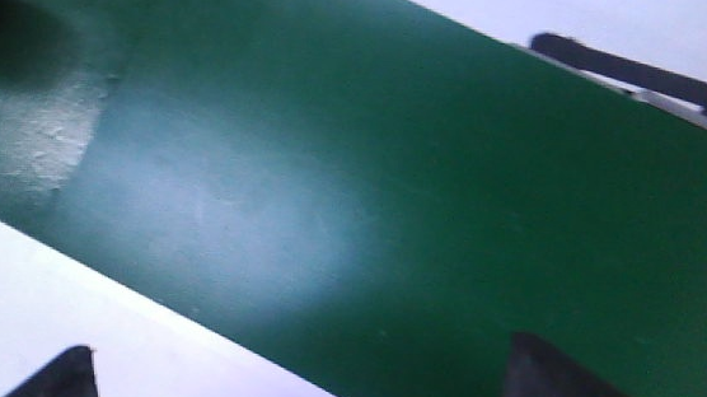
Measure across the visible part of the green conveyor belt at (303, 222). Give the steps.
Actual span ~ 14.5 cm
Opposite edges: (249, 348), (400, 0)
Span in pixels = sqrt((400 - 249)**2 + (348 - 0)**2) = 379 px
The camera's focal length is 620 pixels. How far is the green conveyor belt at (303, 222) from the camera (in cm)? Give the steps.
Distance from the camera = focal length * actual span / span in pixels = 620 * 14.5 / 379 = 23.7 cm
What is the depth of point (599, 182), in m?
0.23
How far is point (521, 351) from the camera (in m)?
0.11
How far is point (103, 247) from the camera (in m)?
0.24
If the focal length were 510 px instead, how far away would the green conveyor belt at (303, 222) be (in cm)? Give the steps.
Distance from the camera = focal length * actual span / span in pixels = 510 * 14.5 / 379 = 19.5 cm
